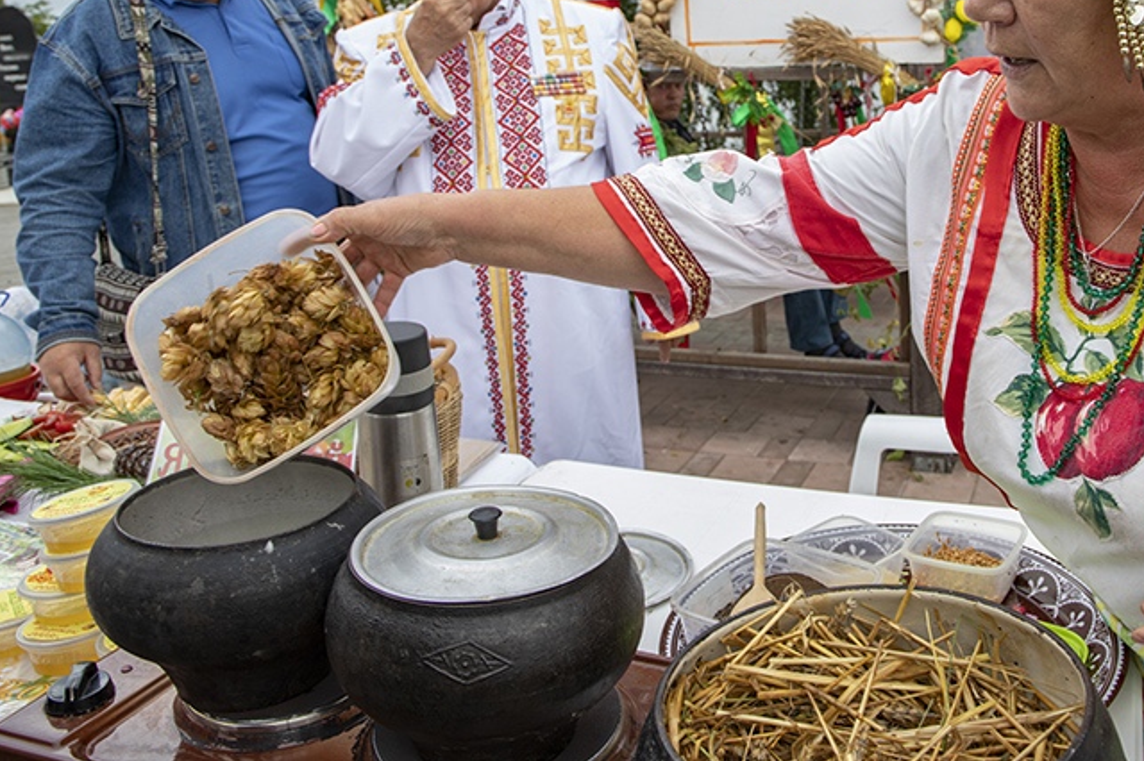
Q: Which has the lower depth value, the pot lid seen at [483, 543] or the white plastic container seen at [193, 293]? Reply in plain English.
A: Of the pot lid seen at [483, 543] and the white plastic container seen at [193, 293], nearest the camera position is the pot lid.
Q: Which has the lower depth value, the black cast iron pot seen at [227, 579] or point [288, 234]? Reply in plain English.
A: Of the black cast iron pot seen at [227, 579] and point [288, 234], nearest the camera position is the black cast iron pot seen at [227, 579].
Q: Which has the lower depth value, point [1009, 165] or point [258, 593]? Reply in plain English.
A: Of point [1009, 165] and point [258, 593], nearest the camera position is point [258, 593].
